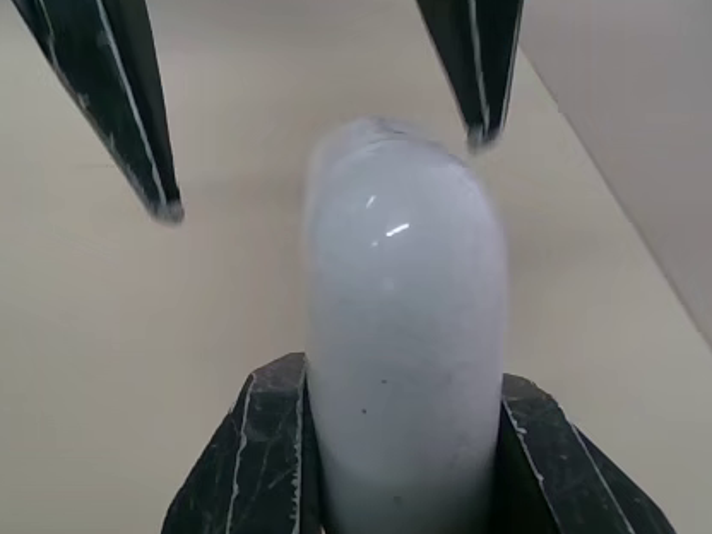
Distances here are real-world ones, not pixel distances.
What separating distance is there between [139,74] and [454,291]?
42mm

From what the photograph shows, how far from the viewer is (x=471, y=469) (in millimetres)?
67

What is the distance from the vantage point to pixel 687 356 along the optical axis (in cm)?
20.3

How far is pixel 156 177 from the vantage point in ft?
0.237

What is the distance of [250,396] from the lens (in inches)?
2.90

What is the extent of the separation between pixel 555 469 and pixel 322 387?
0.024m

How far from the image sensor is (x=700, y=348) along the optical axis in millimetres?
207

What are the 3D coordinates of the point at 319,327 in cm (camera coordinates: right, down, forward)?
(-0.4, 0.6, 6.8)

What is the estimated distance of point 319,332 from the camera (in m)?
0.068

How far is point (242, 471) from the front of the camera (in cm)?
6.2

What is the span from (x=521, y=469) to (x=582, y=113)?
8.51 inches

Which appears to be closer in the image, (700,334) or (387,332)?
(387,332)

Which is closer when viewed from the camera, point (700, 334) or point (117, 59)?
point (117, 59)

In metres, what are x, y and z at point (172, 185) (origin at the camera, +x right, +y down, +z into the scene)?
(-0.020, -0.009, 0.072)

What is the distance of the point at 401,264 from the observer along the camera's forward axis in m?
0.063

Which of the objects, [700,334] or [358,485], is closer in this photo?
[358,485]

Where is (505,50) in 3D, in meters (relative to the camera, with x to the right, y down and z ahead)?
(0.018, -0.027, 0.084)

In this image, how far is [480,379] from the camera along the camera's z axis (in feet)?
0.218

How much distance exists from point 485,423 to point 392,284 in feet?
0.059

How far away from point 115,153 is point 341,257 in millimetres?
30

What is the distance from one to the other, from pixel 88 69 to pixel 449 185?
41 mm
